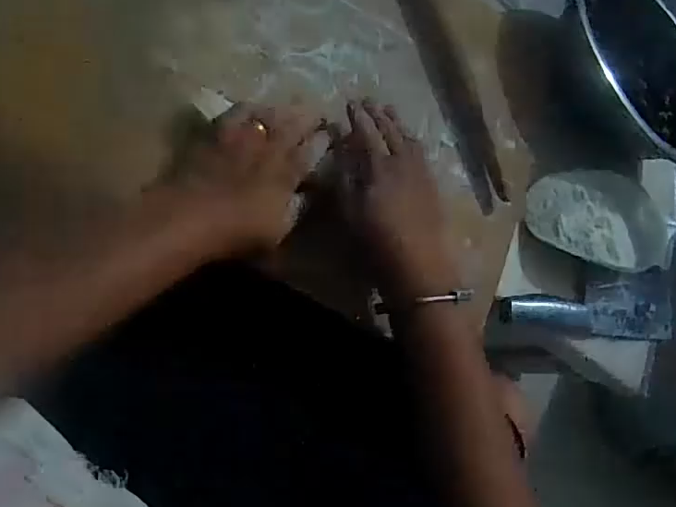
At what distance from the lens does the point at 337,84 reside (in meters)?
0.482

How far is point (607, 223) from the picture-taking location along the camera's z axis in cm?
55.8

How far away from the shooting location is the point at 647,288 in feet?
1.977

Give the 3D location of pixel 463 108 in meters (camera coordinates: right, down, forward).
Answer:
(0.123, -0.136, 0.519)

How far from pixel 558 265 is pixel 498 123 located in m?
0.149

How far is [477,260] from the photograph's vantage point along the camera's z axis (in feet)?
1.638

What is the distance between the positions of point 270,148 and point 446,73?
0.723 feet

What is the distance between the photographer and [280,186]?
392mm

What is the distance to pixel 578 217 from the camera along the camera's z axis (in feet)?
1.784

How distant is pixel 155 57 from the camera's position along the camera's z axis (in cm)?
41.7

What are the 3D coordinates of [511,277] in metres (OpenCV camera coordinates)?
(0.163, 0.019, 0.515)

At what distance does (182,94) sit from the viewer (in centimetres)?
41.4

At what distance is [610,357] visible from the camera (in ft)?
1.850

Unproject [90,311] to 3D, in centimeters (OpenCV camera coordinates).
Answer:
(-13.6, 3.1, 29.2)
